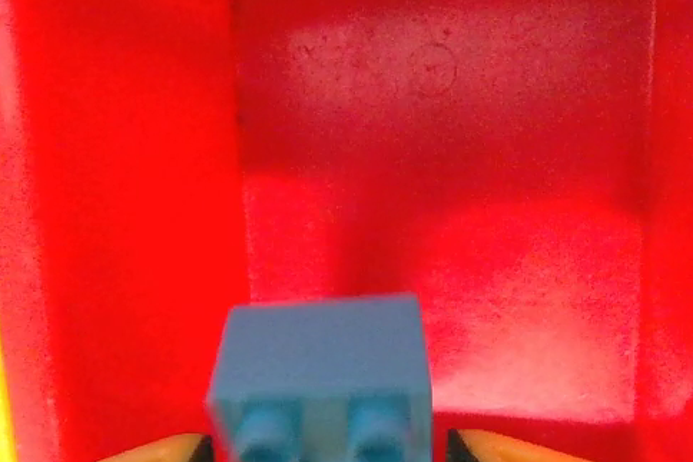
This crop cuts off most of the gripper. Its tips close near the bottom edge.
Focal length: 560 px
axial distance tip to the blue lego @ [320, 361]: 8 millimetres
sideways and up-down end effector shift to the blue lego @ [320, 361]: left by 2 millimetres, up by 14 millimetres
